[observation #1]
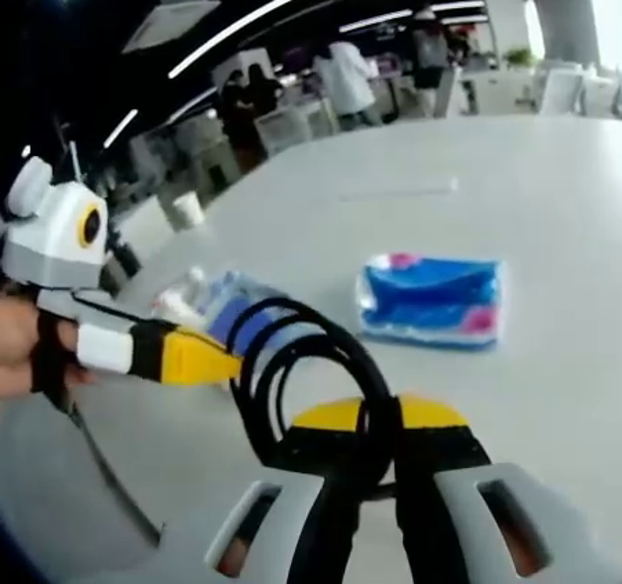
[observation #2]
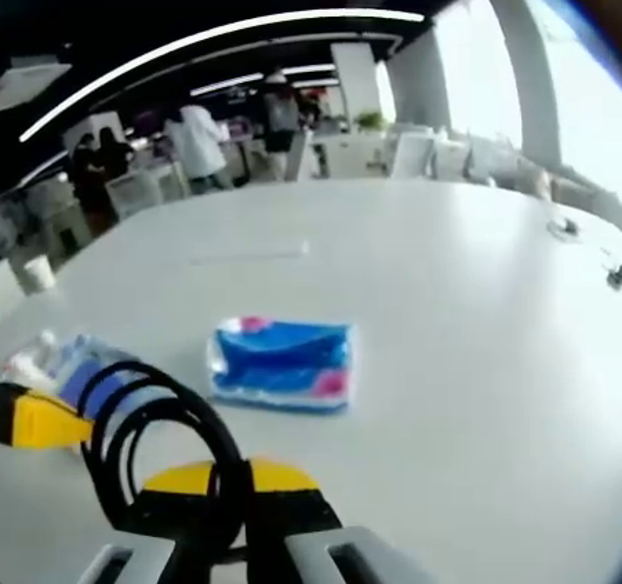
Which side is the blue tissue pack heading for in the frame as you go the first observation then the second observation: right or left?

left

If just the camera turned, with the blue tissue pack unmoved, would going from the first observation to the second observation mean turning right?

yes

